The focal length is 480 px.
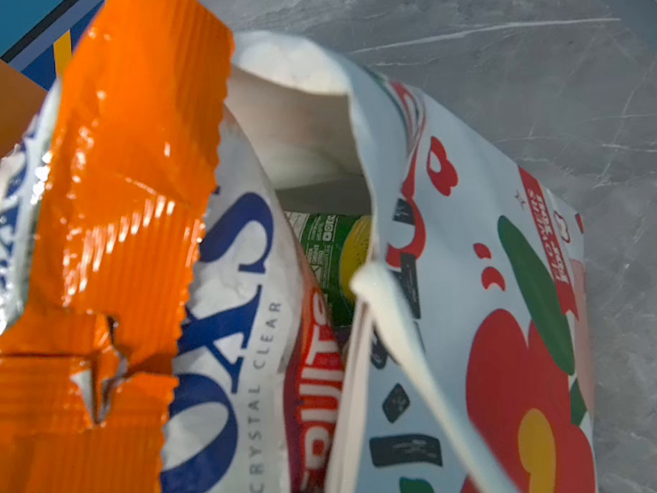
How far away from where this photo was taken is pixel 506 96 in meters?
0.37

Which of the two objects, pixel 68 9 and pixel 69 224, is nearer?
pixel 69 224

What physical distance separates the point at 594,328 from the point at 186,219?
300 mm

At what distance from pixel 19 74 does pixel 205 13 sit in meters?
0.63

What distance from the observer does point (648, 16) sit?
14.09 inches

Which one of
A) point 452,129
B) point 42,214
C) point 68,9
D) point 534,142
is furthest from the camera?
point 68,9

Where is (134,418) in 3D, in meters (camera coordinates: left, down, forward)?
(0.029, 0.024, 0.072)

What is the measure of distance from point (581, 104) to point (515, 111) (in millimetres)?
45

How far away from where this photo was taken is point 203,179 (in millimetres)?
81

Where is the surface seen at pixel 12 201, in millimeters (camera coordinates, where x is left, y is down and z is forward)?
(48, -6, 72)

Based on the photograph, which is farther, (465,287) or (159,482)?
(465,287)

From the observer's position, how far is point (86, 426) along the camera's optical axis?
6.9cm

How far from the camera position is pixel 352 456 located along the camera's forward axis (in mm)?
84

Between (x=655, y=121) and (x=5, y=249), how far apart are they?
376 mm

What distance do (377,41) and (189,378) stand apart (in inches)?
16.28

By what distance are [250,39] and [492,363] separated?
10.5 centimetres

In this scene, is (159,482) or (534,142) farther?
(534,142)

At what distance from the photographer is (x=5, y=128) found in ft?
2.05

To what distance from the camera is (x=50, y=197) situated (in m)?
0.07

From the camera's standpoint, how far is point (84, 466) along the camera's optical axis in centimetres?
6.8

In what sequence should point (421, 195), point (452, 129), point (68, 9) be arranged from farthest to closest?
point (68, 9)
point (452, 129)
point (421, 195)

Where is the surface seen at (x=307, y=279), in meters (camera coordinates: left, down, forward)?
(0.004, 0.006, 0.095)

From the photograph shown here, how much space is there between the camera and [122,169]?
0.249ft
